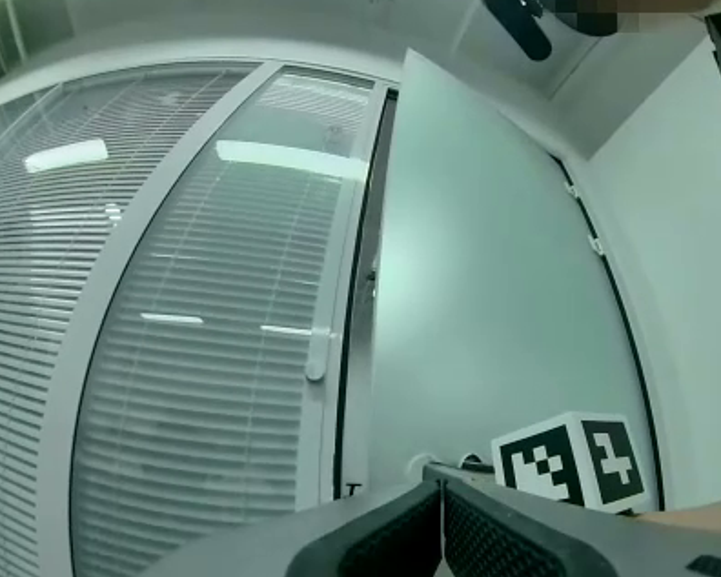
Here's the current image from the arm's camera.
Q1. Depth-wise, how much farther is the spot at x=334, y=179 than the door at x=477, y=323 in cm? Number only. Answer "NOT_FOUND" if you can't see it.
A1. 15.4

